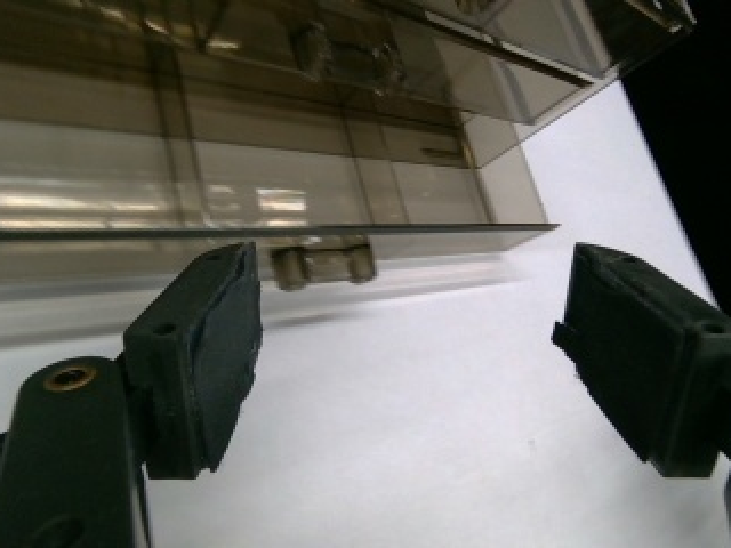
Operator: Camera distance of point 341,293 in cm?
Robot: 17.0cm.
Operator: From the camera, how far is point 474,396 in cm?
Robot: 19.3cm.
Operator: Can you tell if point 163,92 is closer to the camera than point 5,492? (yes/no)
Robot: No.
